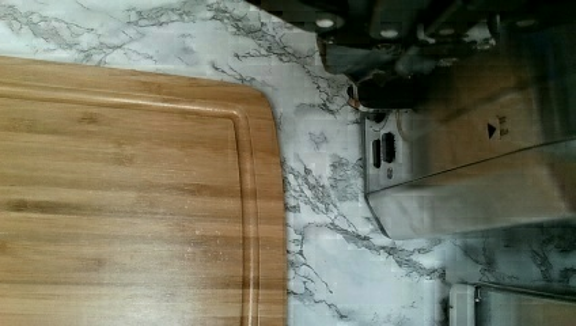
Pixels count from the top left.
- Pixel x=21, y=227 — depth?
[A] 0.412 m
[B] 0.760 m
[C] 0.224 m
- [C] 0.224 m
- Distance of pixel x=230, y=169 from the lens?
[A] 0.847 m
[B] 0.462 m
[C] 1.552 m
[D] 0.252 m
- [D] 0.252 m
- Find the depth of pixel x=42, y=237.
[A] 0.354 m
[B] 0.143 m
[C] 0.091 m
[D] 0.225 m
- [D] 0.225 m
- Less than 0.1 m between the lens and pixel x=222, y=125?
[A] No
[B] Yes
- [A] No
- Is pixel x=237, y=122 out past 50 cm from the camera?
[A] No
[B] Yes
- [A] No
